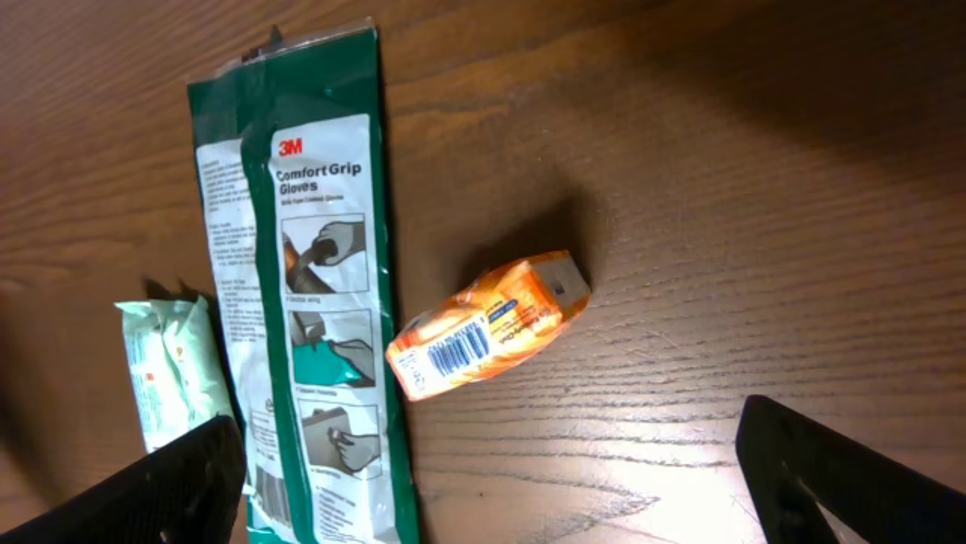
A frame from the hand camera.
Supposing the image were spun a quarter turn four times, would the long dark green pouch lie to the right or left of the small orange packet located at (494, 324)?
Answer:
Left.
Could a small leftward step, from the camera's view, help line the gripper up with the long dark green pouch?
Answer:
Yes.
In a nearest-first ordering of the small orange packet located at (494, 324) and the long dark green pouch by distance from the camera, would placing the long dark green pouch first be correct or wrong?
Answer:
Wrong.
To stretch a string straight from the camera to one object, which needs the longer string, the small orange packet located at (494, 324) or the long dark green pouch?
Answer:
The long dark green pouch.
